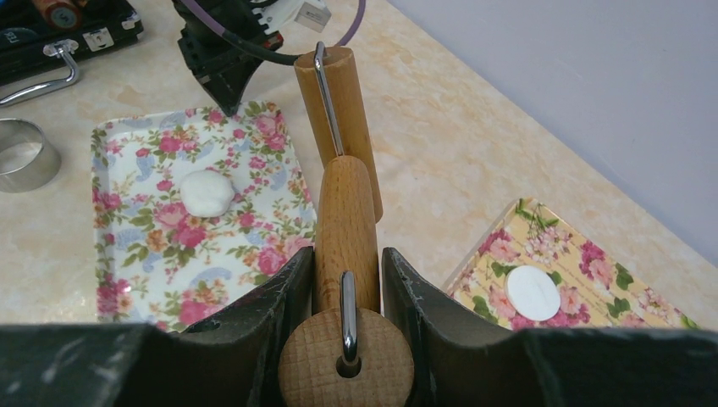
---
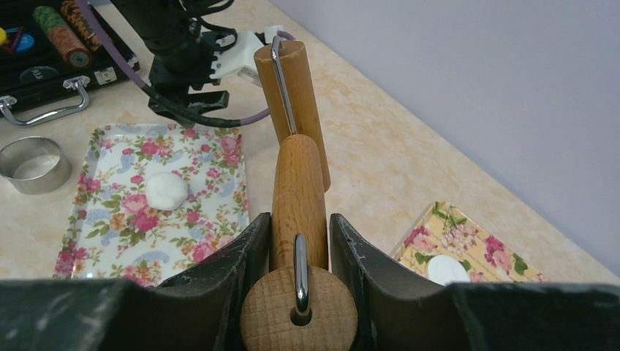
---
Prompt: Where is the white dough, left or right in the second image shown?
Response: left

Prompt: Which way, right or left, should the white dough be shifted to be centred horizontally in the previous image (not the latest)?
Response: right

